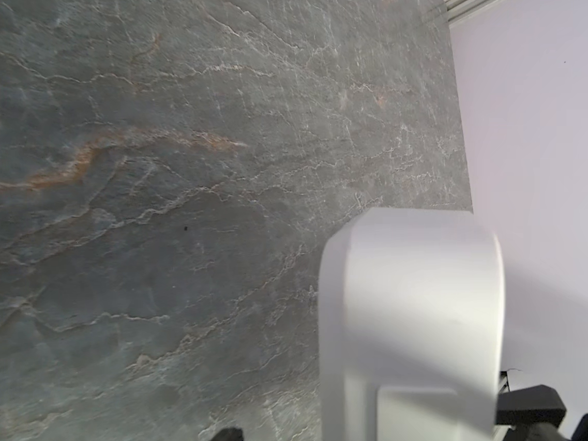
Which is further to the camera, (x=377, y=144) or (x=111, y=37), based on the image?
(x=377, y=144)

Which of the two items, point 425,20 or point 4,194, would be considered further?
point 425,20

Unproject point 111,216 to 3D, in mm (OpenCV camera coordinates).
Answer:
(-87, 0, 203)

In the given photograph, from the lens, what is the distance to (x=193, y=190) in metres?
0.234

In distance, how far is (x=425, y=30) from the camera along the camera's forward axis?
1.870 feet

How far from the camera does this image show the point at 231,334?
9.08 inches

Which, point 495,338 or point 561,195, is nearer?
point 495,338

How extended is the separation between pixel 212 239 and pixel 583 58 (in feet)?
2.302

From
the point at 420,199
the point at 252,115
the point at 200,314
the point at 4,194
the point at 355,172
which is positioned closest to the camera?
the point at 4,194

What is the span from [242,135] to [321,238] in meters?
0.098

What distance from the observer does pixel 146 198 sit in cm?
21.5

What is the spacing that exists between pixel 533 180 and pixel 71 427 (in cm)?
68.3

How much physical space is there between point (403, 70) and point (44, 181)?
0.432 metres

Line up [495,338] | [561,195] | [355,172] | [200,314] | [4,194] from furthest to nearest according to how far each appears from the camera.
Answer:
[561,195], [355,172], [200,314], [4,194], [495,338]

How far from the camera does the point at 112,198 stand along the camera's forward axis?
0.205 m

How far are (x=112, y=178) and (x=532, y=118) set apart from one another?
671 millimetres

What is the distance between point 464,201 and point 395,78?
0.817 feet

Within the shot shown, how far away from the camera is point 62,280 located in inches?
7.23

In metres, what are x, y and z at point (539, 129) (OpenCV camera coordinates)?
(0.453, -0.162, 0.573)

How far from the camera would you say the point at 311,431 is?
0.256 metres

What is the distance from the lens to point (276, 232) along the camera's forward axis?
27.2cm

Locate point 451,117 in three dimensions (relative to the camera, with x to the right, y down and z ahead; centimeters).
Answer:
(28.4, -17.6, 59.4)

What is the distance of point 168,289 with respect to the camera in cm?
21.2
